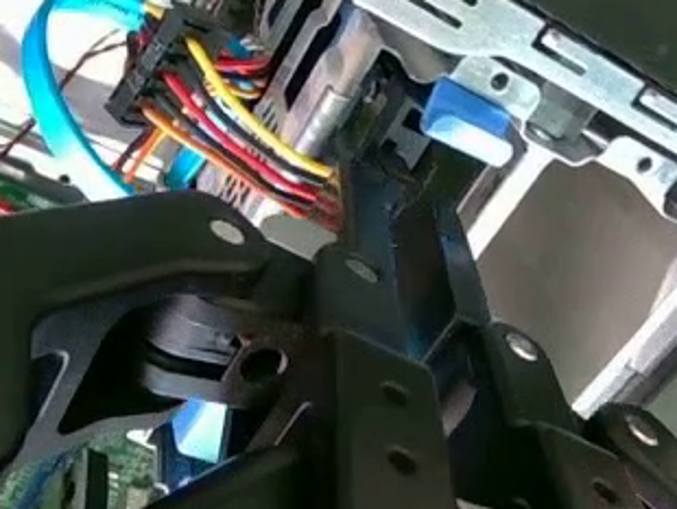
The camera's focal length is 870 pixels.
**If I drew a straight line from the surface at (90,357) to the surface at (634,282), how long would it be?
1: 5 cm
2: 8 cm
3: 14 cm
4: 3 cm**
3: 14 cm

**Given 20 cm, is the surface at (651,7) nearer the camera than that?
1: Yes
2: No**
1: Yes

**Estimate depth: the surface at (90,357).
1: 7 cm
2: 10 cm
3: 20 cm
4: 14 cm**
2: 10 cm

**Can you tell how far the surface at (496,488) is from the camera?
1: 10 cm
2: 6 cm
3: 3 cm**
1: 10 cm

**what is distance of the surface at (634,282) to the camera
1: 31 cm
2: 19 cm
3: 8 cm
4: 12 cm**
2: 19 cm

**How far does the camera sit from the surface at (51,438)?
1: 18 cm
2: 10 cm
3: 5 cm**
2: 10 cm

